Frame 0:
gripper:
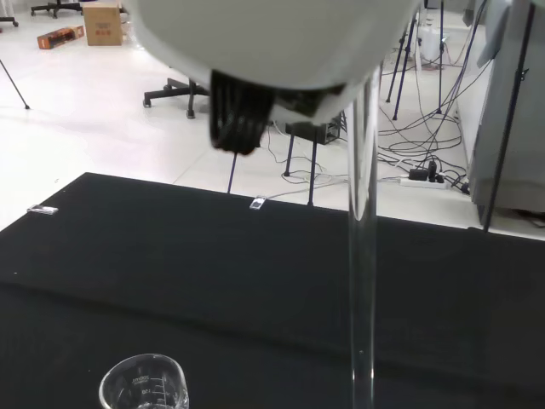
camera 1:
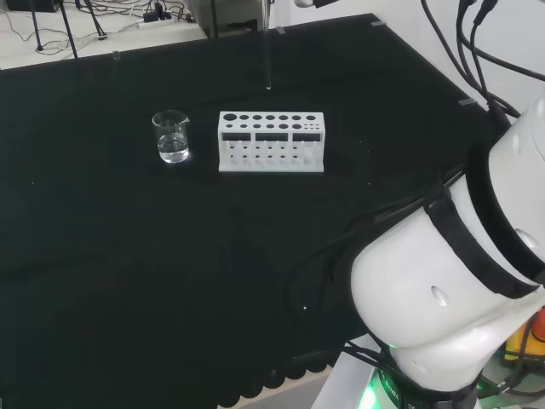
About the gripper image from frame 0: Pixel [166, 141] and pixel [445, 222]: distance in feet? 5
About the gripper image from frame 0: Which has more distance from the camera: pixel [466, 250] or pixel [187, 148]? pixel [187, 148]
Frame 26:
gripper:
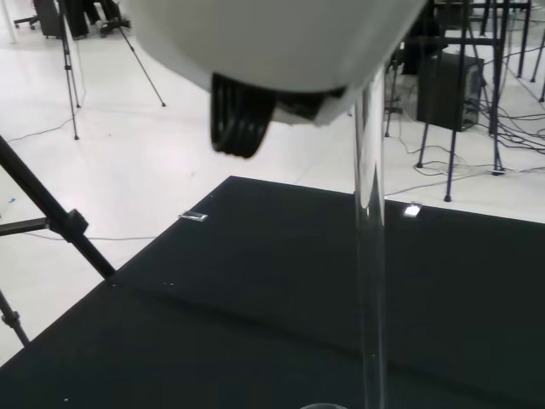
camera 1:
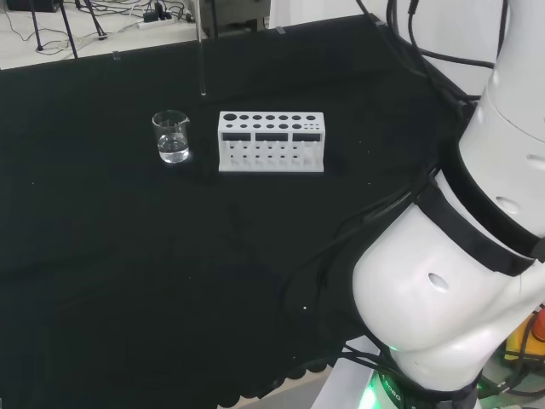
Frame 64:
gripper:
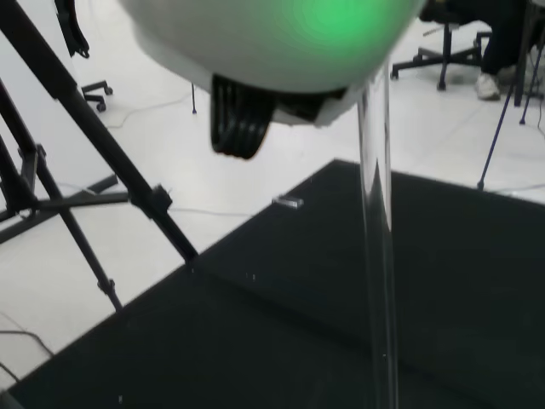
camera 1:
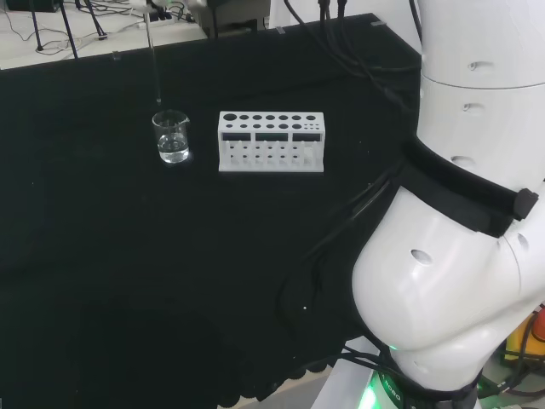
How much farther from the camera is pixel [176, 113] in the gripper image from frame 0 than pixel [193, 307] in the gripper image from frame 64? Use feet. 10
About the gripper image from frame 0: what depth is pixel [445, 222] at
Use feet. 8
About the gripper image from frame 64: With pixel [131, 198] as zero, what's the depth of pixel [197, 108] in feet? 9
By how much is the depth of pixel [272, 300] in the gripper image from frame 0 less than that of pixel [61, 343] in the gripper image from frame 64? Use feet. 3
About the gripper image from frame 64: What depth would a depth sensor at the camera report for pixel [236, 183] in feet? 8
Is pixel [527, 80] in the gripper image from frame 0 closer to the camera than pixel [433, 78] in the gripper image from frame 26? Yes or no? Yes
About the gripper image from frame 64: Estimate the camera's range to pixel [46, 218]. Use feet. 8
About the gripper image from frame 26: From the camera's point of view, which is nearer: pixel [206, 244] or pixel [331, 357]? pixel [331, 357]
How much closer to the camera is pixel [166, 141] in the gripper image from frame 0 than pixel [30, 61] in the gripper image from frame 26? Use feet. 6
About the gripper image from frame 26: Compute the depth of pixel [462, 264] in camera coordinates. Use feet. 2
